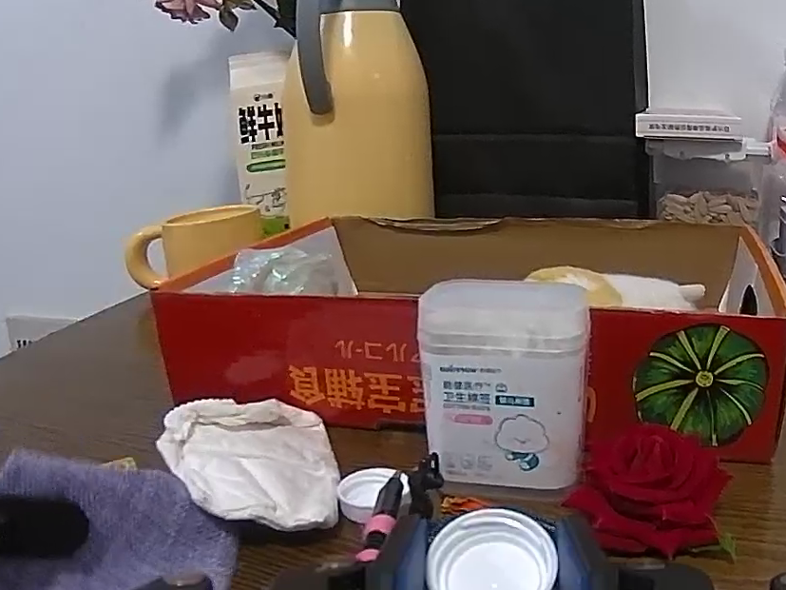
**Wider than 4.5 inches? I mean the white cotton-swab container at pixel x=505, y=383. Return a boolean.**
False

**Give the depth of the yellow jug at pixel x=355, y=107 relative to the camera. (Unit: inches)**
22.4 inches.

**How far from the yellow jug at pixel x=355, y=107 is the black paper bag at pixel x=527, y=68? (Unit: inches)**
7.3 inches.

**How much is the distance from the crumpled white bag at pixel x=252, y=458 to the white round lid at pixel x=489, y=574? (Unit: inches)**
7.0 inches.

